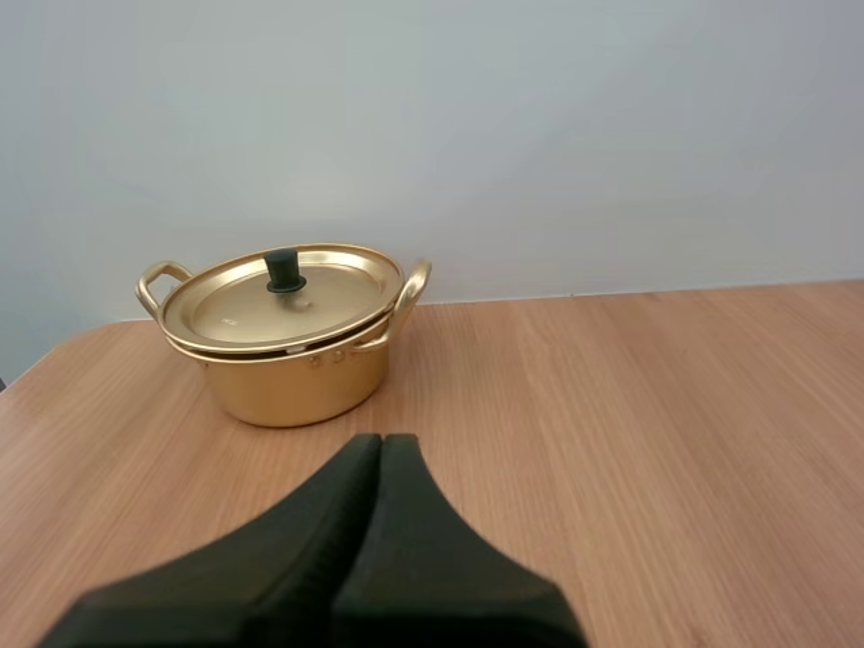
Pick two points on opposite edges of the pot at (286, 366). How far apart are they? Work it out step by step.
Physical size ≈ 12.2 cm
Opposite edges: (279, 249), (301, 424)
Size in the image = √((301 - 279)² + (424 - 249)²) = 176 px
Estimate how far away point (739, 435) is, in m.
0.324
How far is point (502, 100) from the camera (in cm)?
41.4
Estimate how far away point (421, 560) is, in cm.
6.2
